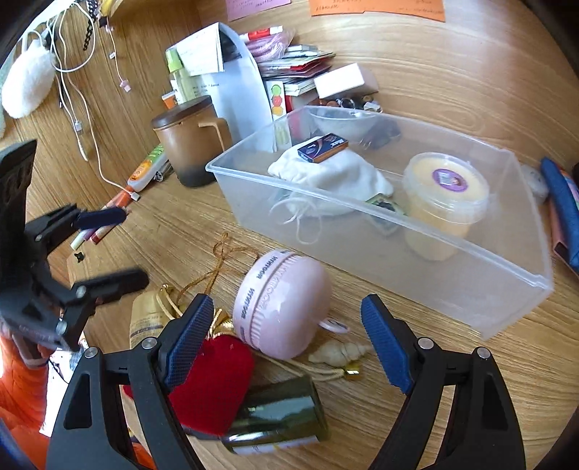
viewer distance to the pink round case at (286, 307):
100 millimetres
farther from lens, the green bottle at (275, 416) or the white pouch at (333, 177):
The white pouch
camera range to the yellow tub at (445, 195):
114 millimetres
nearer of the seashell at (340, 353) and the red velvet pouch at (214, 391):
The red velvet pouch
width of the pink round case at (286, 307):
56 millimetres
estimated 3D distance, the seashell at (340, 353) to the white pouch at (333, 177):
143 millimetres
